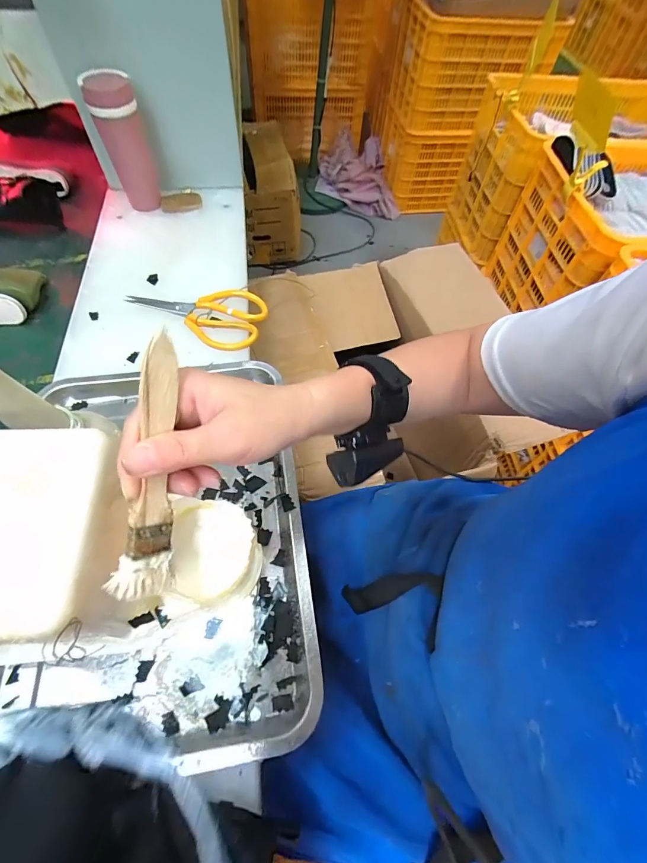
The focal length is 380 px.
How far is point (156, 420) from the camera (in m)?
0.196
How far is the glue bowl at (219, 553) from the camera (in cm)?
34.8
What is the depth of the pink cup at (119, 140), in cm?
58.6
